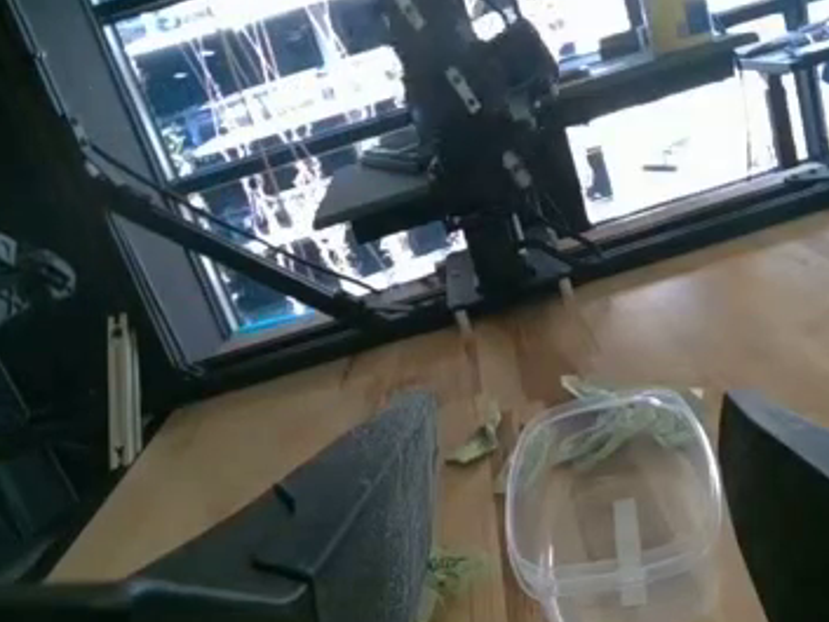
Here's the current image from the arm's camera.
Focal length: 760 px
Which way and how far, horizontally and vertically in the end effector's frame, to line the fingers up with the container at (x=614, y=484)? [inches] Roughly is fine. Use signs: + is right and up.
(2, -8)

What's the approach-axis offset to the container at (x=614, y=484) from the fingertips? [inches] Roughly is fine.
10

